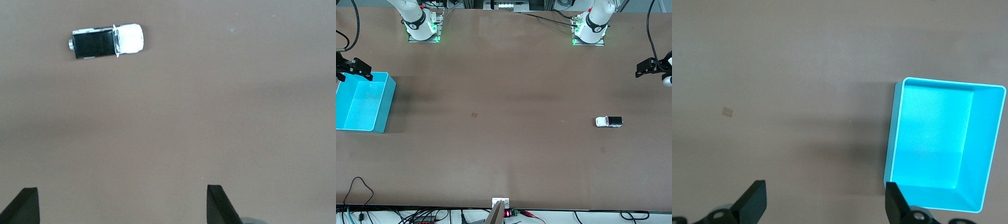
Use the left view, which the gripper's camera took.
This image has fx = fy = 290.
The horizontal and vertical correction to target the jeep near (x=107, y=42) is 0.053 metres to the left and 0.109 metres up.
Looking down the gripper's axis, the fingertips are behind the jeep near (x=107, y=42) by 0.354 metres.
